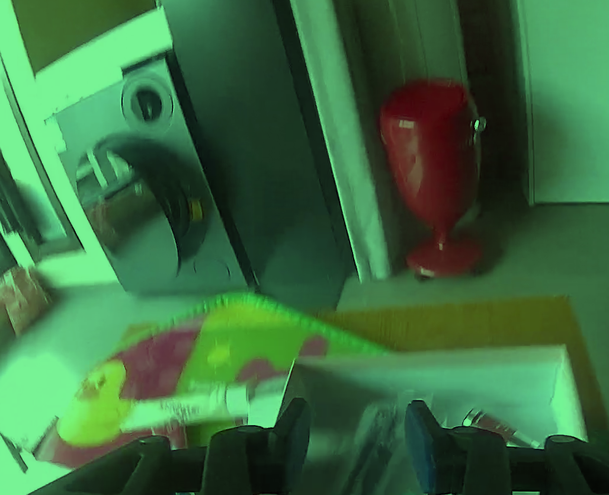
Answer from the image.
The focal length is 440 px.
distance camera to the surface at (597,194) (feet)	4.6
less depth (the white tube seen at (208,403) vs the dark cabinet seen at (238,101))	white tube
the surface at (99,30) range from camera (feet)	4.9
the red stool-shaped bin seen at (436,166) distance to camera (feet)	3.5
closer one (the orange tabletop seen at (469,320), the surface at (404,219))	orange tabletop seen at (469,320)
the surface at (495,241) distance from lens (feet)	4.5
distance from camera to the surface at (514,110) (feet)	4.8
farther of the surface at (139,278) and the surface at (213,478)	surface at (139,278)
